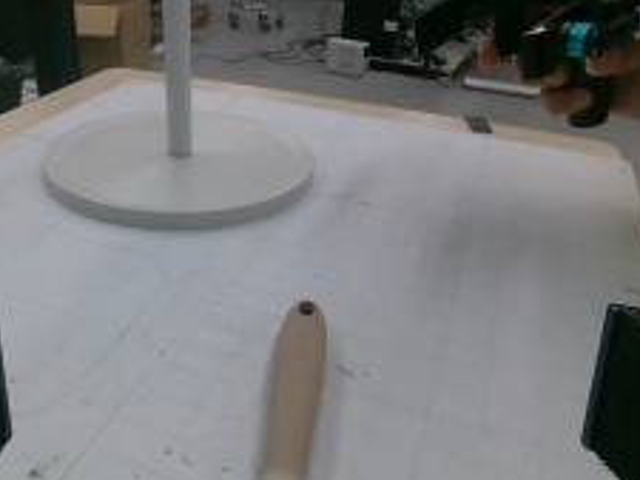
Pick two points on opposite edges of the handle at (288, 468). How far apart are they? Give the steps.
Real size ≈ 1.8 cm
Edges: (261, 465), (309, 472)
Size in the image = sqrt((309 - 261)^2 + (472 - 465)^2) = 49 px
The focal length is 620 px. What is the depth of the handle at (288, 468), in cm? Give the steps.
Depth = focal length * real size / size in the image = 620 * 1.8 / 49 = 22.8 cm
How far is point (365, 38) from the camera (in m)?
3.259
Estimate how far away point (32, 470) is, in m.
0.238
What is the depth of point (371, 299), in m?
0.346
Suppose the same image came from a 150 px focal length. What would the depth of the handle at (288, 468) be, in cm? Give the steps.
Depth = focal length * real size / size in the image = 150 * 1.8 / 49 = 5.5 cm
